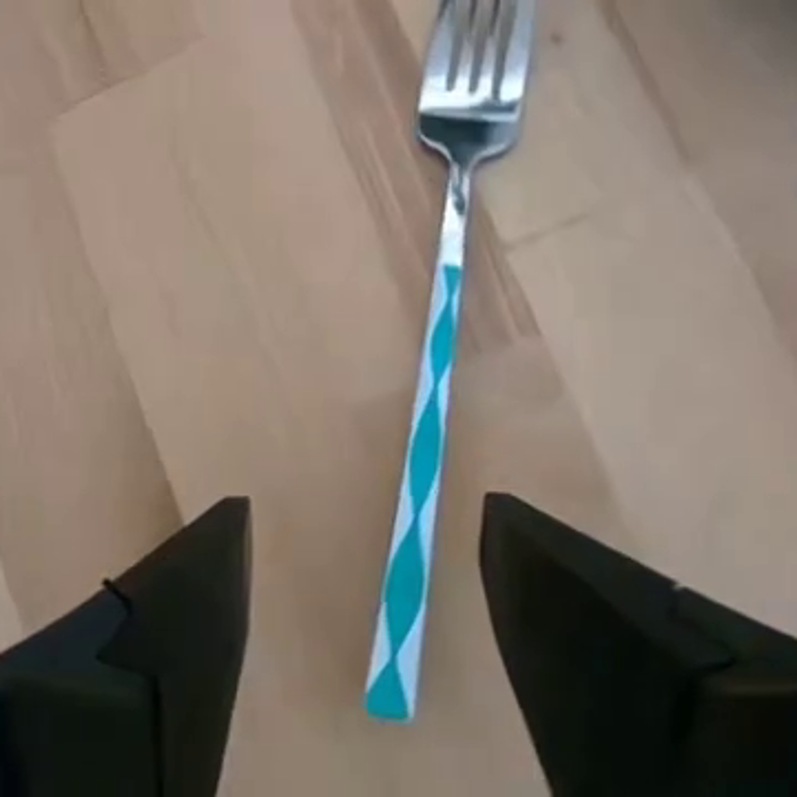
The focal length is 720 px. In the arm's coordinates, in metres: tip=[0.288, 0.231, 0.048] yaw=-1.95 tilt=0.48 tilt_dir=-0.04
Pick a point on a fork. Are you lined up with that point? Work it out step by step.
Fork: at (481, 40)
Going straight down, the gripper lands at: (381, 507)
Error right in the image ≈ 0.024 m
Error up in the image ≈ 0.103 m
Image right, in the arm's axes = (cos(yaw), sin(yaw)) = (cos(-1.95), sin(-1.95)) = (-0.370, -0.929)
Image up, in the arm's axes = (-sin(yaw), cos(yaw)) = (0.929, -0.370)
Move = error right * image right + error up * image up = 0.024 * (-0.370, -0.929) + 0.103 * (0.929, -0.370) = (0.087, -0.060) m
Target = tip + move = (0.288, 0.231) + (0.087, -0.060) = (0.375, 0.171) m
Distance to move = sqrt(0.087^2 + (-0.060)^2) = 0.106 m
Lined up (within 0.02 m)? 0.106 >= 0.02, so no
